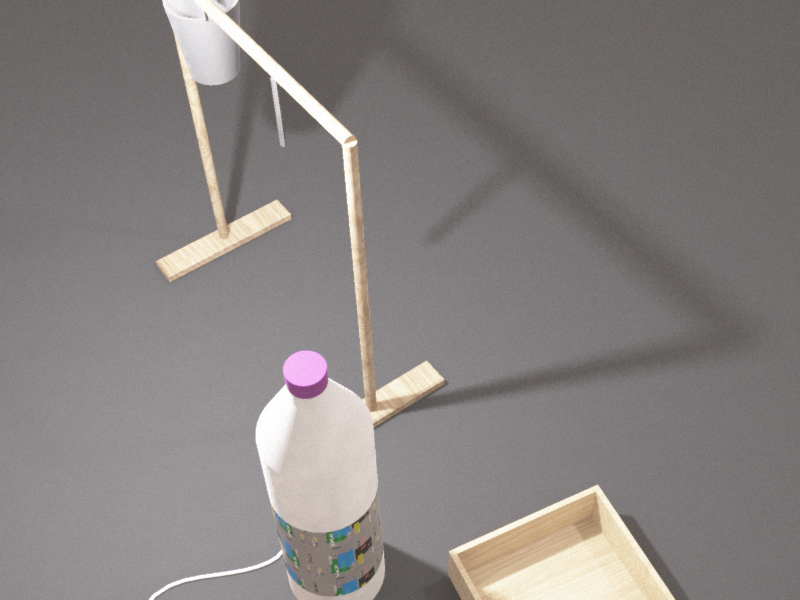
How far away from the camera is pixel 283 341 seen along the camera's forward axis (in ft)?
3.858

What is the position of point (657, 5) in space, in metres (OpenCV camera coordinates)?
(0.356, -0.408, 1.533)

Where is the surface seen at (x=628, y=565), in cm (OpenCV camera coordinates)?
(20.4, 23.7, 98.8)

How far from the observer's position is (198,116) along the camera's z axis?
3.661 ft

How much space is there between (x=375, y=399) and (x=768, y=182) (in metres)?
0.561

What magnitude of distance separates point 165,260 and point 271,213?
133mm

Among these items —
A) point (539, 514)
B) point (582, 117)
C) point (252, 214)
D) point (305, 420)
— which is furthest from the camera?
point (582, 117)

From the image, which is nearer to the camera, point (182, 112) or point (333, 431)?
point (333, 431)

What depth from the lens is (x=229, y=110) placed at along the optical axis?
4.647ft

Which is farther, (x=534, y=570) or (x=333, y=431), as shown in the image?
(x=534, y=570)

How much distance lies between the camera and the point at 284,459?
0.798 meters

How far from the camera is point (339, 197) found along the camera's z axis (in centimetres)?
131.1

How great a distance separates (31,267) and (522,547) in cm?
63.8

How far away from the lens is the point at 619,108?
4.589 ft

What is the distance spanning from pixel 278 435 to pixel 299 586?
219mm

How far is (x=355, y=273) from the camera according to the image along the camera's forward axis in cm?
94.1

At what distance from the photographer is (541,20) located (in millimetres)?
1519

